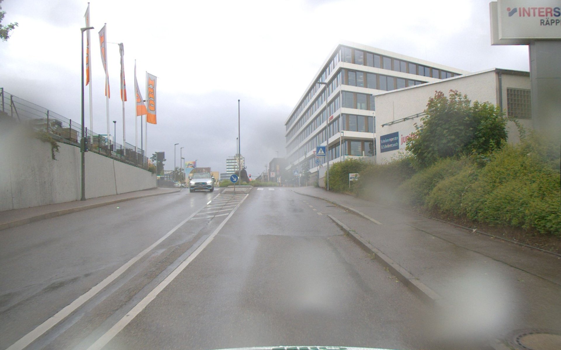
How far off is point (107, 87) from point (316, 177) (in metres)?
16.2

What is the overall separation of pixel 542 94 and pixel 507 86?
7986 mm

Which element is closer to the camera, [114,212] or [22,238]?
[22,238]

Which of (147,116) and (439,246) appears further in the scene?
(147,116)

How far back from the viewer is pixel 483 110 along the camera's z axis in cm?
1902

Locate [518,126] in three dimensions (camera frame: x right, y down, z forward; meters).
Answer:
(10.59, -1.96, 21.38)

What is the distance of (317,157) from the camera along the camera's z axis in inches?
1764

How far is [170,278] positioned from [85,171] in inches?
704

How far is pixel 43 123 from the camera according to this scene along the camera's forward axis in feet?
74.6

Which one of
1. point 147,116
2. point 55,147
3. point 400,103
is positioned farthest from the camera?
point 147,116

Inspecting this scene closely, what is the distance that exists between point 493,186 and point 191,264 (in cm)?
729

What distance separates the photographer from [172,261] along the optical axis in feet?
27.1

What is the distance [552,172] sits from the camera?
9.43 meters

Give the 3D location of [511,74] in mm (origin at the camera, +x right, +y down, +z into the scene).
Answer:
(10292, -4252, 21443)

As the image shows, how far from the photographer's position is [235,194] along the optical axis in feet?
105

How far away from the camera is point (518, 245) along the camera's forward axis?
8680 millimetres

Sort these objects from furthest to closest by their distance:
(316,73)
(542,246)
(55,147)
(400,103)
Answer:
(316,73) → (400,103) → (55,147) → (542,246)

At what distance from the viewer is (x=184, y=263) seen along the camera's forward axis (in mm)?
8138

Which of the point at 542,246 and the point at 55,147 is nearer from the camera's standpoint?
the point at 542,246

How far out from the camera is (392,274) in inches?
287

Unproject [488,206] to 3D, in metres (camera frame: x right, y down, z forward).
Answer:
(4.58, 0.73, 10.65)

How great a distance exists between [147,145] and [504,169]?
3616 cm

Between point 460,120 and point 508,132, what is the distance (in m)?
5.55
